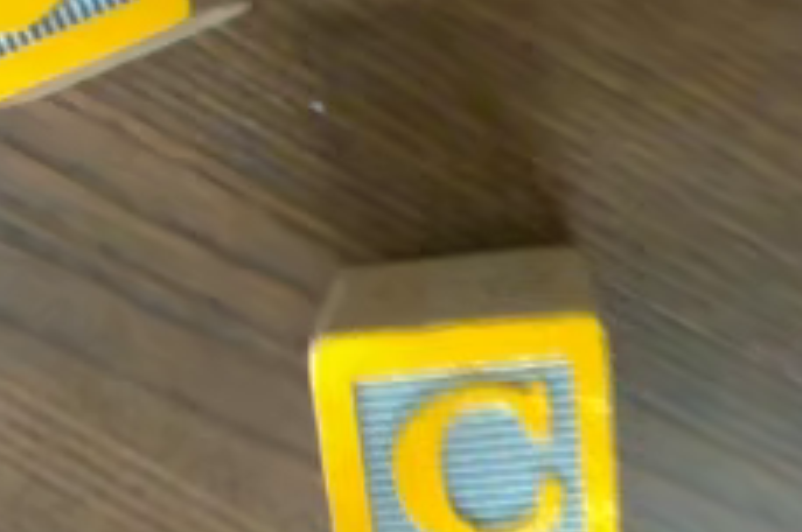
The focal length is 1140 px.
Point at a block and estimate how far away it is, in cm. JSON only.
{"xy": [464, 407], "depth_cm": 11.4}
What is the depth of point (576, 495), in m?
0.117
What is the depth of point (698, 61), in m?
0.133
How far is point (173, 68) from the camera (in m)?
0.136
